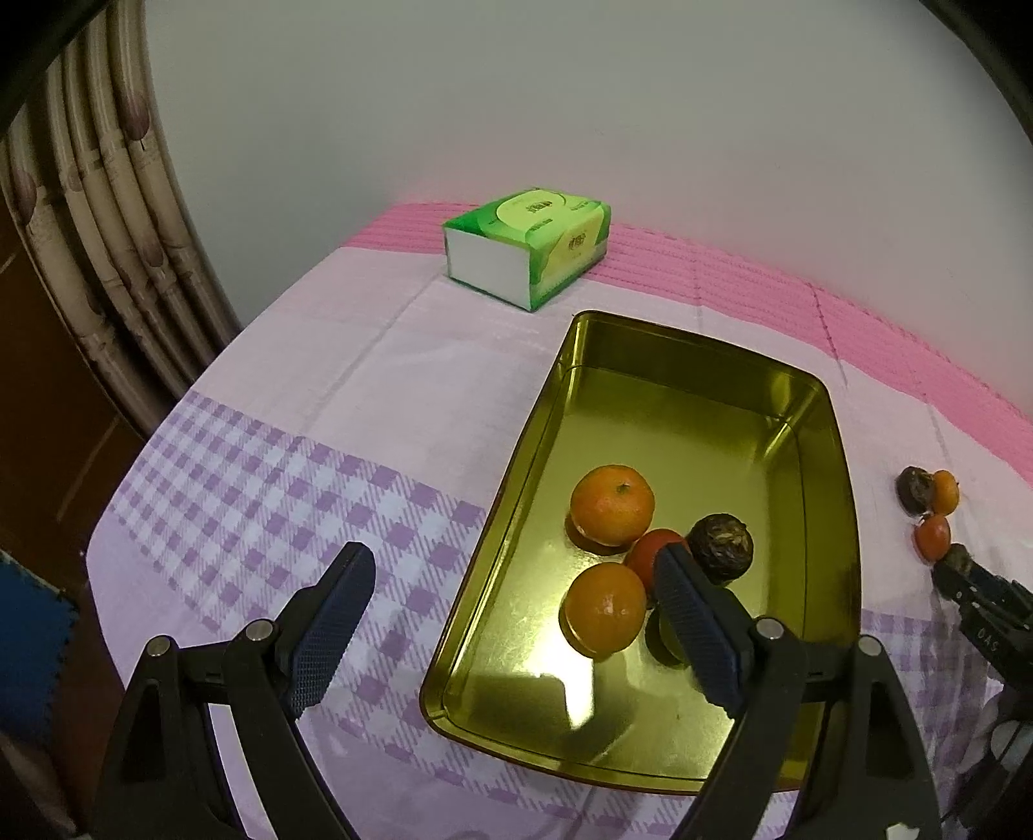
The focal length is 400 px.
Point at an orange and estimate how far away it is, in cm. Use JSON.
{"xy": [611, 503], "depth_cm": 17.6}
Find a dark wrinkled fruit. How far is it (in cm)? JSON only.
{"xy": [718, 541], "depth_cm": 17.1}
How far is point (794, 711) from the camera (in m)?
0.043
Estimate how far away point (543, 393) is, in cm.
19.3
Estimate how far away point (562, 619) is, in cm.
17.4
